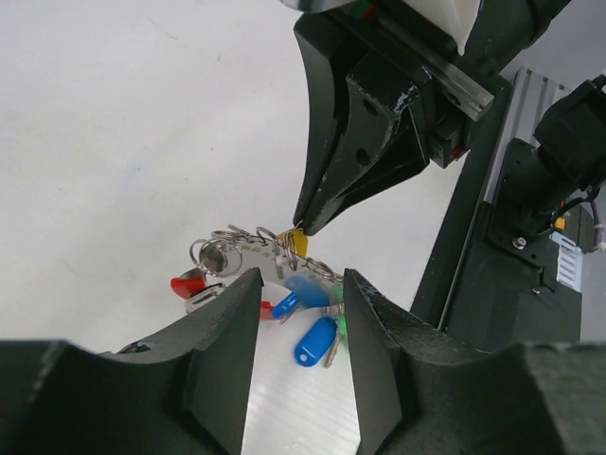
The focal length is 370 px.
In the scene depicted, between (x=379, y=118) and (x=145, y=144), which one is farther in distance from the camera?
(x=145, y=144)

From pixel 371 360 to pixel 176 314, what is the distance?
25.3 cm

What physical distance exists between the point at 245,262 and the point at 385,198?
0.25 meters

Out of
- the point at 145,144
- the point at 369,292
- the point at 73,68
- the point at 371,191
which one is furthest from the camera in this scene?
the point at 73,68

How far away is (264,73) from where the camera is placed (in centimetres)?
48.3

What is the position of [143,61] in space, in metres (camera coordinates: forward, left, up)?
(0.452, 0.198, 0.211)

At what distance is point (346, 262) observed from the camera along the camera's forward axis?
0.36m

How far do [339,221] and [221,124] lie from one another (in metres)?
0.17

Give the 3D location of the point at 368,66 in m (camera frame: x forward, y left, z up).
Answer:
(0.122, -0.021, 0.055)

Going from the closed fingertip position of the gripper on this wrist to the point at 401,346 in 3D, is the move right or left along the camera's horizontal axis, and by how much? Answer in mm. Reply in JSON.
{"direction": "right", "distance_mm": 21}

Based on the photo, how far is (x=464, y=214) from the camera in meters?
0.43

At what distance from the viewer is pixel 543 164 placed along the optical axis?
0.40 m

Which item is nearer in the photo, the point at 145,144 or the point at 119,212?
the point at 119,212

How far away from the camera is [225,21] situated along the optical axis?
52.7 cm

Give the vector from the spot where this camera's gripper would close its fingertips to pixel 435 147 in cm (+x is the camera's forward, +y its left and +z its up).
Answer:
(2.1, -6.2, 5.7)

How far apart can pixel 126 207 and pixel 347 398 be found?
26.0cm

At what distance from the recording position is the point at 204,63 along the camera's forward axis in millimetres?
470

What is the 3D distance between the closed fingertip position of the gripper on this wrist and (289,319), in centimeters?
18.1

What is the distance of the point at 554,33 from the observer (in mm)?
578

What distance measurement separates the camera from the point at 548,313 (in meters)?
0.38

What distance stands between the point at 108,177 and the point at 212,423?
1.129 feet

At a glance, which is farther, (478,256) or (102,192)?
(478,256)

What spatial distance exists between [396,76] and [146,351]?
0.11m

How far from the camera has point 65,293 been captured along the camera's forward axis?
0.29m

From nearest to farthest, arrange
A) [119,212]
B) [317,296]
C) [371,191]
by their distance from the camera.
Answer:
[371,191], [317,296], [119,212]

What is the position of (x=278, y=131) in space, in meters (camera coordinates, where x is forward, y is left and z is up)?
(0.434, 0.030, 0.119)

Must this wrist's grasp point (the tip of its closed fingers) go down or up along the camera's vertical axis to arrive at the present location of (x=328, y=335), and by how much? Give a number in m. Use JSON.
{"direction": "down", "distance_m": 0.069}
